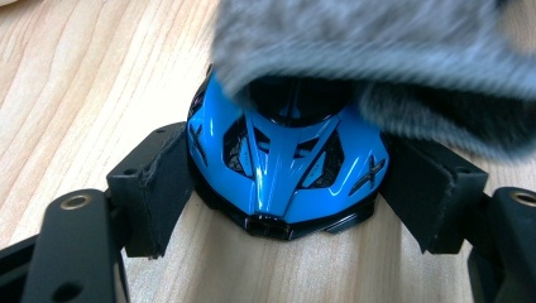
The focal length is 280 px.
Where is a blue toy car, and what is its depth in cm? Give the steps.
Location: (288, 155)
Endpoints: (189, 151), (387, 165)
Size in pixels = sqrt((387 - 189)**2 + (165 - 151)**2) = 198 px
Real size ~ 6.3 cm
Distance = focal length * real size / size in pixels = 280 * 6.3 / 198 = 8.9 cm
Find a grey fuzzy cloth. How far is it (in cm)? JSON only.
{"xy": [425, 48], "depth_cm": 6.5}
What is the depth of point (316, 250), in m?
0.094
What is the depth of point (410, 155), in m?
0.079
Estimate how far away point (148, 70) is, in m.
0.131
